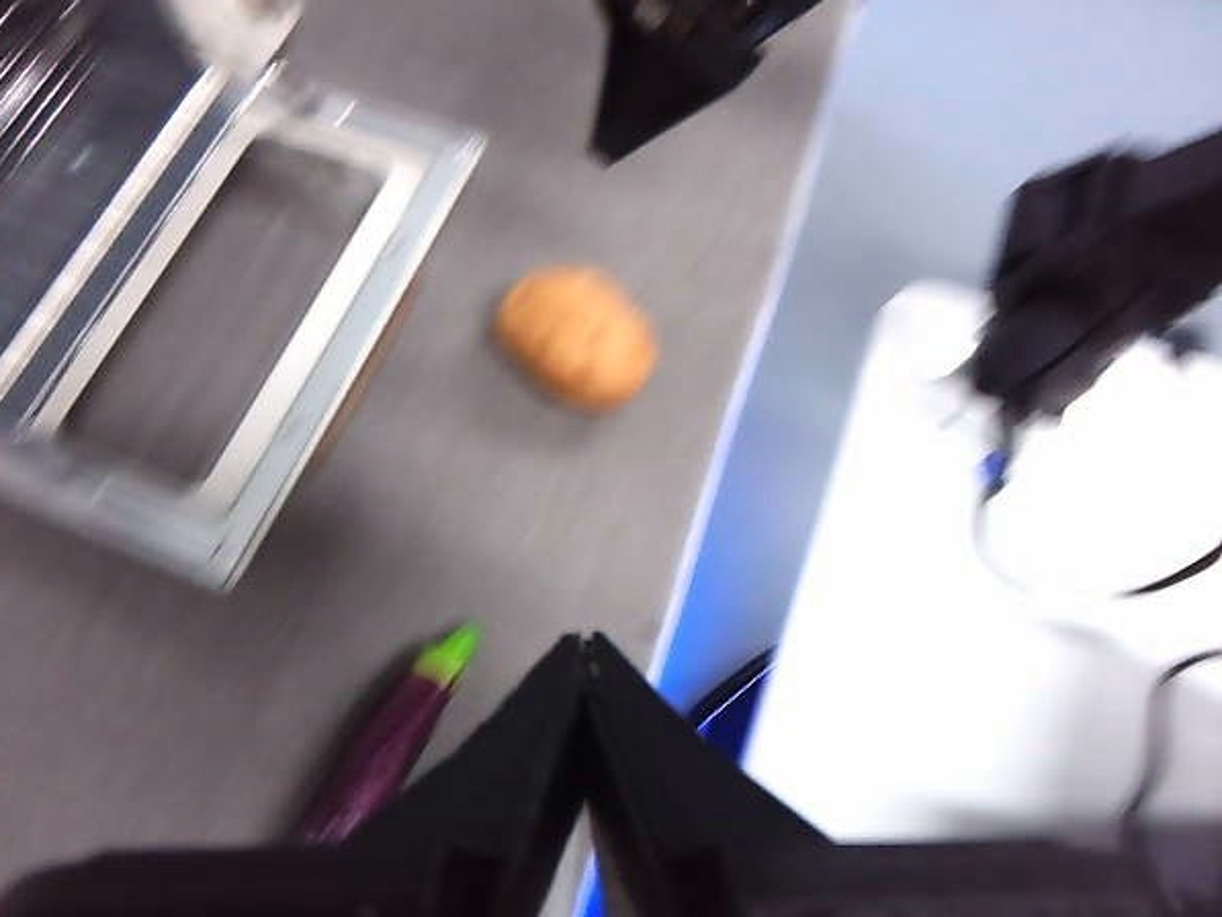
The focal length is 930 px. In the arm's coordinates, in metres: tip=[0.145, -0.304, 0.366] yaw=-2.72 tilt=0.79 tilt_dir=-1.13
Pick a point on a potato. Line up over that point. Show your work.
Potato: pixel (578, 338)
Spot straight below the gripper: (606, 846)
Offset right in the picture ~ -0.010 m
Offset up in the picture ~ 0.244 m
Picture right, in the arm's axes = (cos(yaw), sin(yaw)) = (cos(-2.72), sin(-2.72)) = (-0.912, -0.409)
Picture up, in the arm's axes = (-sin(yaw), cos(yaw)) = (0.409, -0.912)
Move = offset right * picture right + offset up * picture up = -0.010 * (-0.912, -0.409) + 0.244 * (0.409, -0.912) = (0.109, -0.218) m
Target = tip + move = (0.145, -0.304) + (0.109, -0.218) = (0.254, -0.522) m
Distance to move = sqrt(0.109**2 + (-0.218)**2) = 0.244 m
Lined up before moving (within 0.02 m)? 0.244 >= 0.02, so no
